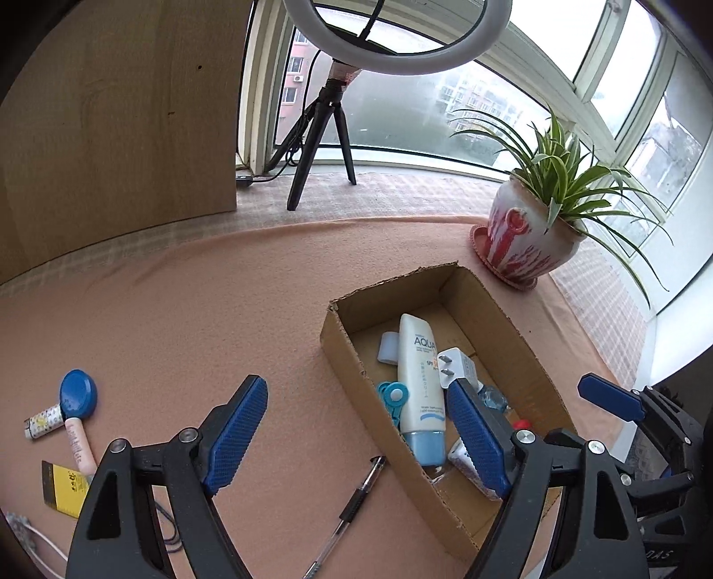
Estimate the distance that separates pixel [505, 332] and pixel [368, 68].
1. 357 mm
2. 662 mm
1
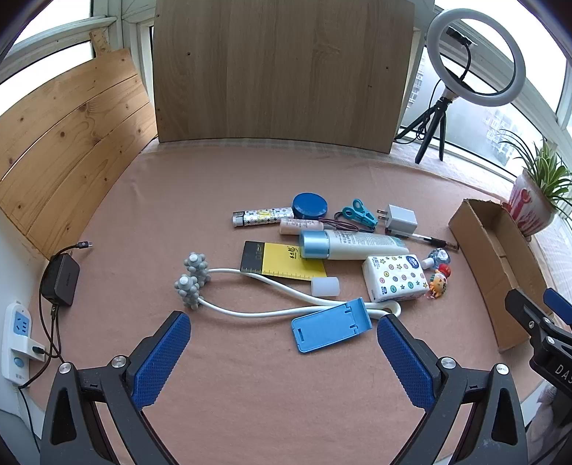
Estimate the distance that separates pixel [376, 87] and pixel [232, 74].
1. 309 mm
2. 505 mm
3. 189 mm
1
